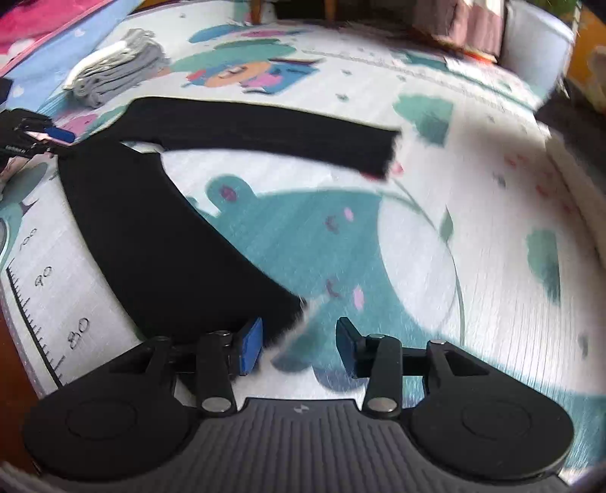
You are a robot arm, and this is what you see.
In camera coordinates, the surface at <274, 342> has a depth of 175 mm.
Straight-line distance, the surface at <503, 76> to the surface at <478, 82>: 316 mm.
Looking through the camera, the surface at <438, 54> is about 664 mm away.
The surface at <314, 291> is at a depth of 196 mm.
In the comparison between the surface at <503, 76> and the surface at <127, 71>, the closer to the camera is the surface at <127, 71>.
